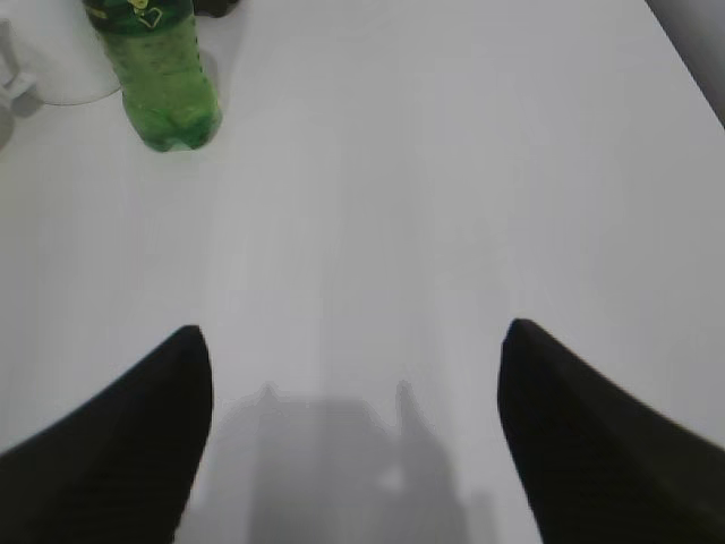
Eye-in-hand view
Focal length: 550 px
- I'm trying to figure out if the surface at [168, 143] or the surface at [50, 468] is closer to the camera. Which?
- the surface at [50, 468]
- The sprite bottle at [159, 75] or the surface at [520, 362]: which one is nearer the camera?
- the surface at [520, 362]
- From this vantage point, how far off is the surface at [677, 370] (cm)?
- 26.8 centimeters
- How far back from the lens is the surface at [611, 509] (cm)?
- 7.6 centimeters
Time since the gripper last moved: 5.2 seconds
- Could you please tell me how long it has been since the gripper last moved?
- 5.2 seconds
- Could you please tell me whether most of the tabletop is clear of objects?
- Yes, it is
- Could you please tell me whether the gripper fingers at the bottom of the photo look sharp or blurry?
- Blurry
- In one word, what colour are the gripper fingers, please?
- Black
